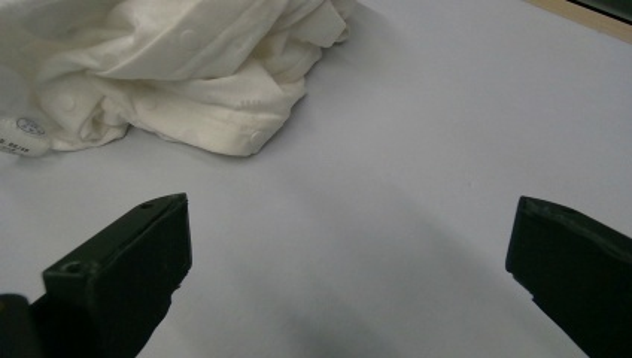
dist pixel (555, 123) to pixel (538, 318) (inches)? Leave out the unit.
5.7

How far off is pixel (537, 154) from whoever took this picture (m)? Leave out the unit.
0.207

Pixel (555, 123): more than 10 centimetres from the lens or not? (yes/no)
Yes

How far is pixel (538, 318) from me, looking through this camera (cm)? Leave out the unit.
14.8

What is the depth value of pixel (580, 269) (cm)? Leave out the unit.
7.1

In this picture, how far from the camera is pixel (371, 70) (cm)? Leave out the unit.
24.8

